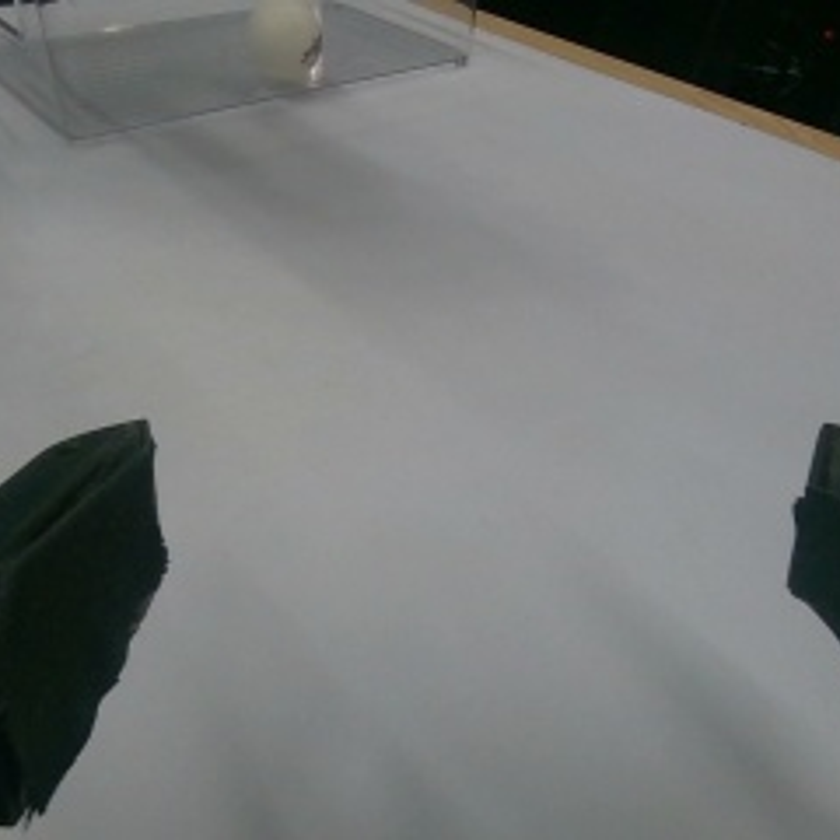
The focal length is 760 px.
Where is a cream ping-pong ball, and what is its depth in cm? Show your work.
Position in the image: (278, 54)
Opposite edges: (250, 42), (320, 42)
Apparent size = 320 - 250 = 70 px
Real size ≈ 3.6 cm
Distance from the camera = focal length * real size / apparent size = 760 * 3.6 / 70 = 39.1 cm
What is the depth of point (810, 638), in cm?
16.8
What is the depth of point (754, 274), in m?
0.289
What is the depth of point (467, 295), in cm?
26.6
